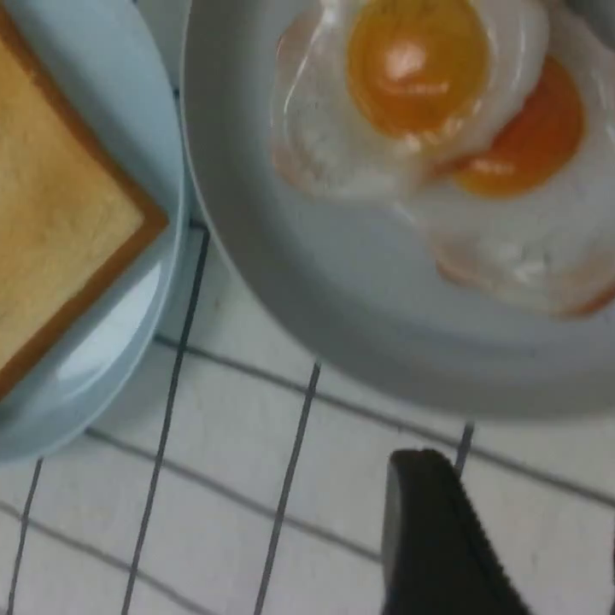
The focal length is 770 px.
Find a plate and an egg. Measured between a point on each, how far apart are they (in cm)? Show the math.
Plate: at (87, 35), depth ≈ 28.3 cm
Egg: at (409, 73), depth ≈ 21.4 cm
Gap across the image ≈ 10.7 cm
Depth gap = 28.3 - 21.4 = 6.9 cm
Straight-line distance = √(gap across the image² + depth gap²) = √(10.7² + 6.9²) = 12.7 cm
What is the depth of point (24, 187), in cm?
27.6
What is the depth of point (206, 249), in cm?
26.9
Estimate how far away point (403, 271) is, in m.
0.236
